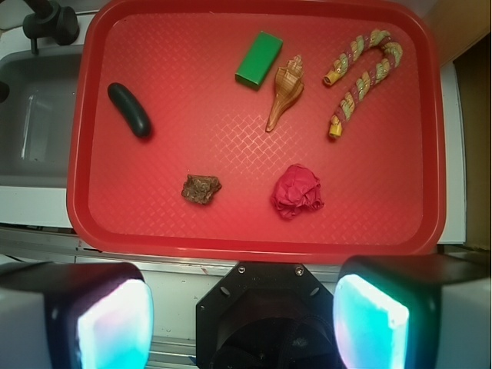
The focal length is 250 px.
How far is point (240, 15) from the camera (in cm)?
29.4
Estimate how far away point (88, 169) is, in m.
0.283
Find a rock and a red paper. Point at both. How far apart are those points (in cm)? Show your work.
Rock: at (201, 188), depth: about 26.2 cm
Red paper: at (297, 191), depth: about 23.9 cm
Gap in the image plane: about 9.3 cm
Depth gap = 26.2 - 23.9 = 2.3 cm
Total distance = sqrt(gap in the image plane^2 + depth gap^2) = sqrt(9.3^2 + 2.3^2) = 9.6 cm
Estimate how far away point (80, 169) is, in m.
0.276
